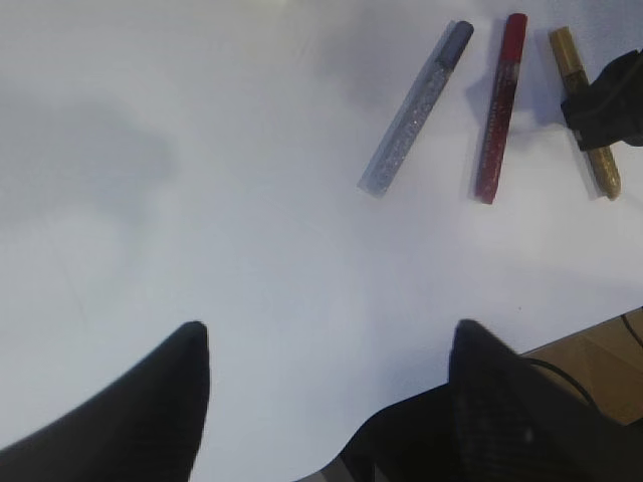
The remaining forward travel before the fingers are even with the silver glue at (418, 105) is 23.4 cm.
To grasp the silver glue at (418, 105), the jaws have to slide right.
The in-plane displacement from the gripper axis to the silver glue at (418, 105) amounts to 6.0 cm to the right and 2.8 cm up.
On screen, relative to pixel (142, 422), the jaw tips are higher.
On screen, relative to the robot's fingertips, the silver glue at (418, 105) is higher.
